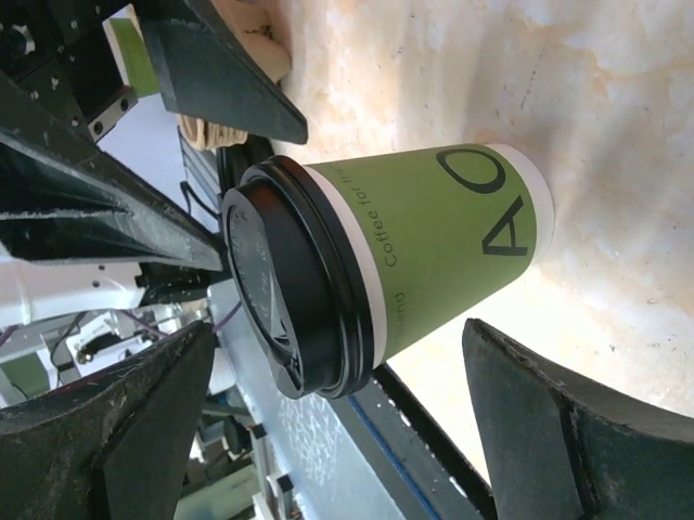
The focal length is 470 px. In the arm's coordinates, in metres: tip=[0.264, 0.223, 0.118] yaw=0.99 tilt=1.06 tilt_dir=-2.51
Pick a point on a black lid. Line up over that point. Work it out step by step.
Black lid: at (297, 276)
Where the gripper would land: (499, 266)
Gap right in the image ≈ -0.003 m
Gap up in the image ≈ 0.022 m, after correcting for the viewing angle (in raw pixels, the point is below the landing spot)
Image right, in the arm's axes = (cos(yaw), sin(yaw)) = (cos(0.99), sin(0.99)) = (0.549, 0.836)
Image up, in the arm's axes = (-sin(yaw), cos(yaw)) = (-0.836, 0.549)
Move = gap right × image right + gap up × image up = -0.003 × (0.549, 0.836) + 0.022 × (-0.836, 0.549) = (-0.020, 0.010) m
Target = tip + move = (0.264, 0.223) + (-0.020, 0.010) = (0.244, 0.233) m
Distance to move = √((-0.020)² + 0.010²) = 0.022 m
Lined up before moving (within 0.02 m)? 0.022 ≥ 0.02, so no
